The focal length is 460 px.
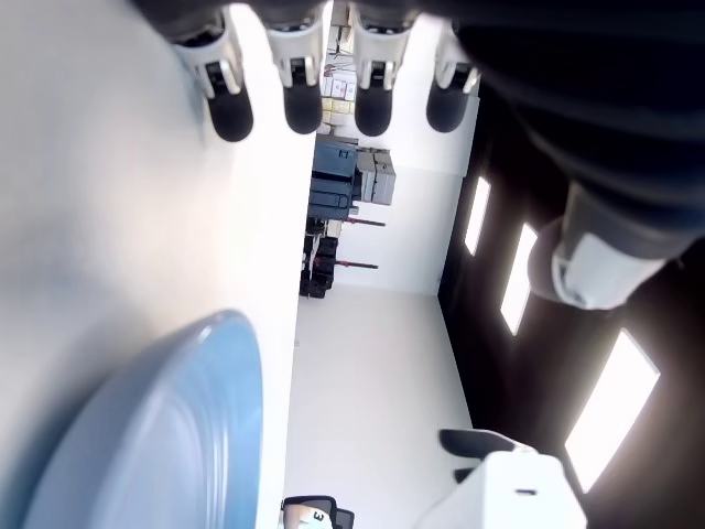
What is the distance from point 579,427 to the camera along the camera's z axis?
204.4cm

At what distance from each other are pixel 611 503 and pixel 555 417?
75.6 centimetres

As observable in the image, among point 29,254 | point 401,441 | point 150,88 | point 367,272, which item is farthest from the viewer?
point 367,272

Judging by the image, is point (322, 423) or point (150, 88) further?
point (322, 423)

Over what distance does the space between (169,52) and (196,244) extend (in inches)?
2.61

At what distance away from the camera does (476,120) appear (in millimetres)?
3913

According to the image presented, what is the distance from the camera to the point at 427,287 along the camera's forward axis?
4818 millimetres

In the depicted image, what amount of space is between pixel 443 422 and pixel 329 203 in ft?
6.716

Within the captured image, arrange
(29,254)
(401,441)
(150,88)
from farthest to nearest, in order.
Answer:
(401,441), (150,88), (29,254)

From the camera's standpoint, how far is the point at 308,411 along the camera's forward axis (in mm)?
3183

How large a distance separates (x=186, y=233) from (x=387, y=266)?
181.64 inches

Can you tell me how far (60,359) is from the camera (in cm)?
6.3

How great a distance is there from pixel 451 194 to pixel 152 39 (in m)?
4.332

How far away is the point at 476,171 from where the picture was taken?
409.9 cm

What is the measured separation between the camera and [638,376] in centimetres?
170.9

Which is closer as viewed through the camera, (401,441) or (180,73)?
(180,73)

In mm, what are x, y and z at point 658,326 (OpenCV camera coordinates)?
(1510, 294, 1823)

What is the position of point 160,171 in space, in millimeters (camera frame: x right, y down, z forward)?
(-43, -22, 97)

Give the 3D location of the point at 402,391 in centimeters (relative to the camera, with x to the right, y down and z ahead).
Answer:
(40.8, 97.3, 349.3)

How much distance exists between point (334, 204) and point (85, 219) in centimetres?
394.0

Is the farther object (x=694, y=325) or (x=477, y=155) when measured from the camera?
(x=477, y=155)

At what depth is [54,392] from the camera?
6.1 centimetres

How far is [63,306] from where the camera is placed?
63 mm
